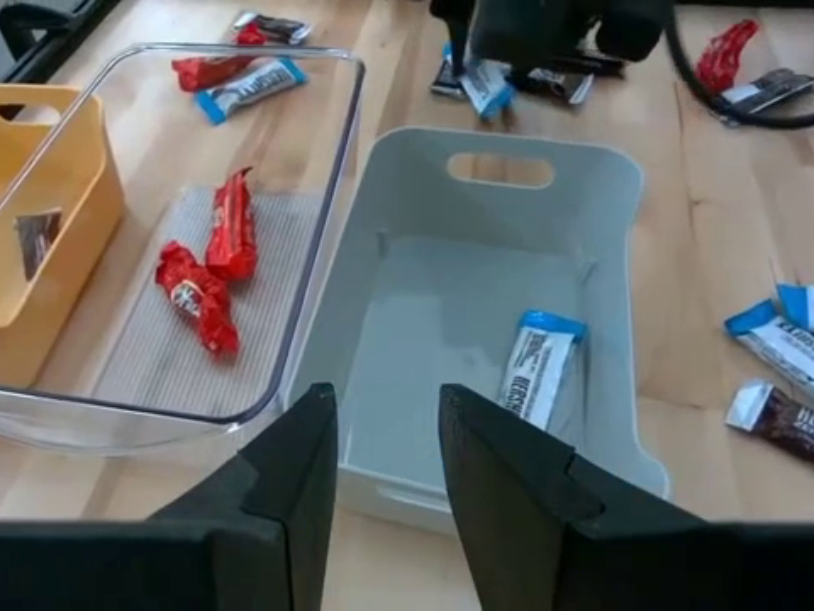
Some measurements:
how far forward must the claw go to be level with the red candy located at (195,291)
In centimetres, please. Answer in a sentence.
The forward offset of the red candy located at (195,291) from the gripper's fingertips along the approach axis is 20cm.

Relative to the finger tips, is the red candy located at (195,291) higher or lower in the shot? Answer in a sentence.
The red candy located at (195,291) is higher in the shot.

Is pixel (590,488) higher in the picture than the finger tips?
No.

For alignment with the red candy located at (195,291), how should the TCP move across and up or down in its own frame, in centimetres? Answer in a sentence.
The sideways and vertical offset from the gripper's axis to the red candy located at (195,291) is 9cm to the left and 4cm down.

